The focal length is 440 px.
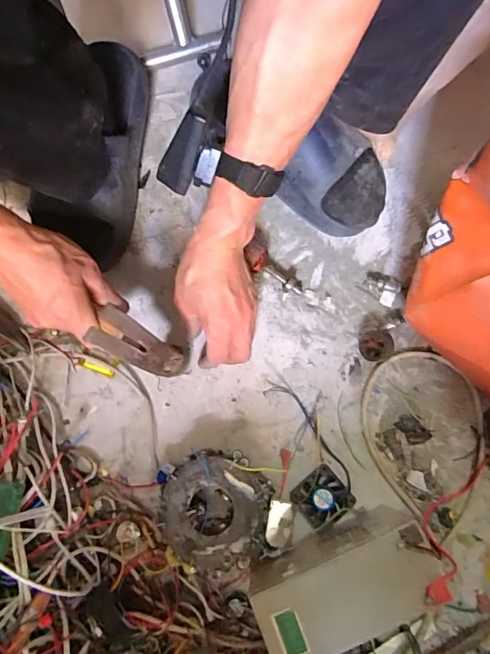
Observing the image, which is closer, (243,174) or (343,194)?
(243,174)

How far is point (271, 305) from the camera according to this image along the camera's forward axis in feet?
1.65

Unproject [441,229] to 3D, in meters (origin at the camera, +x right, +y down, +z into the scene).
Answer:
(0.185, -0.092, 0.414)

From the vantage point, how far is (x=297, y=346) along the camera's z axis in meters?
0.49

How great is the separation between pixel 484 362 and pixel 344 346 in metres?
0.14

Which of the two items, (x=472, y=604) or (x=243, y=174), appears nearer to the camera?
(x=243, y=174)

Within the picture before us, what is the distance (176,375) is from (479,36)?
1.510 feet

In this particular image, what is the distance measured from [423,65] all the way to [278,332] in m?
0.28

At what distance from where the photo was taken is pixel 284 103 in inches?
12.37

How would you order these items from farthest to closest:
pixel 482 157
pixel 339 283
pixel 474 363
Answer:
pixel 339 283 → pixel 474 363 → pixel 482 157

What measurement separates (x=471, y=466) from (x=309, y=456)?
6.71 inches

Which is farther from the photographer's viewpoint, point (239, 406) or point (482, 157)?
point (239, 406)

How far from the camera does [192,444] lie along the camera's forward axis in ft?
1.53

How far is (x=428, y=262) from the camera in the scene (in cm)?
42.4

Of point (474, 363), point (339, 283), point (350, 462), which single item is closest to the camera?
point (474, 363)

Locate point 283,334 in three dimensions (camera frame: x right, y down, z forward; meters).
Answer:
(0.044, 0.008, 0.497)

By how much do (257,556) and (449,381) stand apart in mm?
278

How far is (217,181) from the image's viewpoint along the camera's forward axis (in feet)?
1.20

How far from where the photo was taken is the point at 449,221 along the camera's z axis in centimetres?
40.2

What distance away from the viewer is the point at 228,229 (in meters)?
0.39

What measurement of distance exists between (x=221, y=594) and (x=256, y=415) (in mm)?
171

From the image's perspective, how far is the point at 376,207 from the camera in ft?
1.63

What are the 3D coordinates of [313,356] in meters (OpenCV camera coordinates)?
(0.075, 0.033, 0.488)
